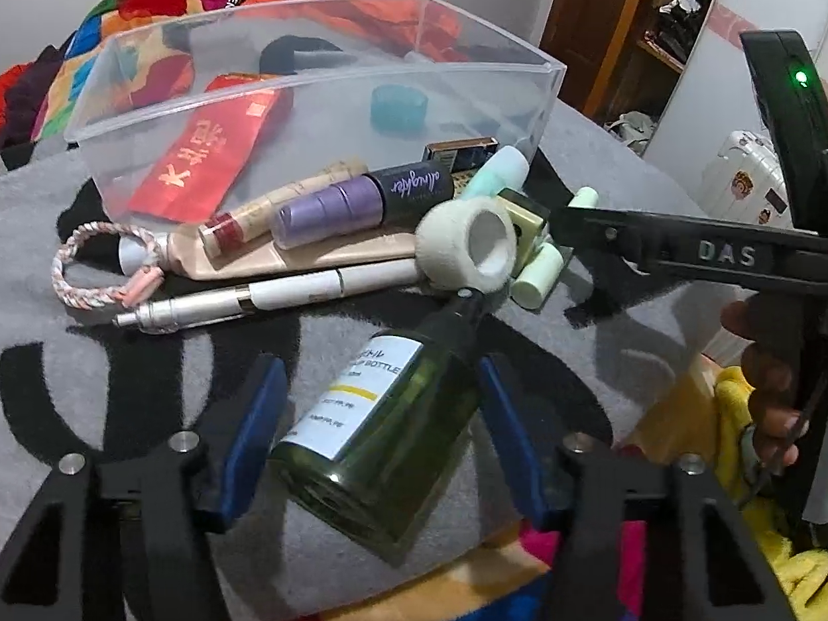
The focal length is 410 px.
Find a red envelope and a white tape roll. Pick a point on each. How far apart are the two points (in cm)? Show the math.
Red envelope: at (211, 156), depth ≈ 15.9 cm
White tape roll: at (469, 242), depth ≈ 15.8 cm
Gap across the image ≈ 11.4 cm
Depth gap = 15.9 - 15.8 = 0.1 cm
Straight-line distance = sqrt(gap across the image^2 + depth gap^2) = sqrt(11.4^2 + 0.1^2) = 11.4 cm
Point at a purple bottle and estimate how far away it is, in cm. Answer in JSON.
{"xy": [363, 203], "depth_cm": 16.9}
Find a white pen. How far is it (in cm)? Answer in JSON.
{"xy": [264, 299], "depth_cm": 15.1}
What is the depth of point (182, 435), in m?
0.074
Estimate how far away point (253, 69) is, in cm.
27.7
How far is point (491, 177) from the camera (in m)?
0.201
